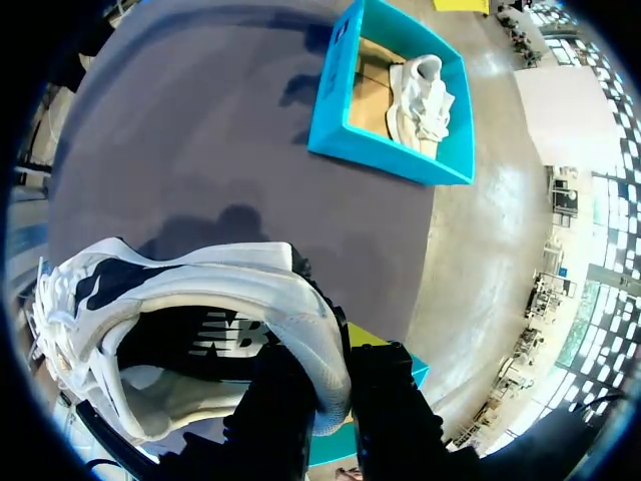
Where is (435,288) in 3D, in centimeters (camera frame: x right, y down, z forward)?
(94.2, 38.9, 179.1)

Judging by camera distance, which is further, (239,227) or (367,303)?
(367,303)

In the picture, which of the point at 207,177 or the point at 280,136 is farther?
the point at 280,136

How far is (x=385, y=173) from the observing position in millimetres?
416

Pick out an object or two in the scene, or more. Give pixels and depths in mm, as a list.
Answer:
- beige shoe [421,95]: 307 mm

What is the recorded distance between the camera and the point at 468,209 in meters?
1.822

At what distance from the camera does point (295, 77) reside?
11.86 inches

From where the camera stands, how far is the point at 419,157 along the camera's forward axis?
27.6 centimetres

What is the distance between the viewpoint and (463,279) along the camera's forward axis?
199.6 cm

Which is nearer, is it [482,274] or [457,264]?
[457,264]

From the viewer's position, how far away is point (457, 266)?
6.199 ft

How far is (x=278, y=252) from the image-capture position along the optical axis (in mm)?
138

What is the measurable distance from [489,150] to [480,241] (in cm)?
116.6

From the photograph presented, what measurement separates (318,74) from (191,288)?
435 mm

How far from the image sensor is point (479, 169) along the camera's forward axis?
1.840 metres

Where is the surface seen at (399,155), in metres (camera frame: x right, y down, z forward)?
(0.099, -0.139, 0.292)

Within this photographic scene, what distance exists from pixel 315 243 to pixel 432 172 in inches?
9.92

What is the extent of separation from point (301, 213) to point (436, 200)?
155.5 cm
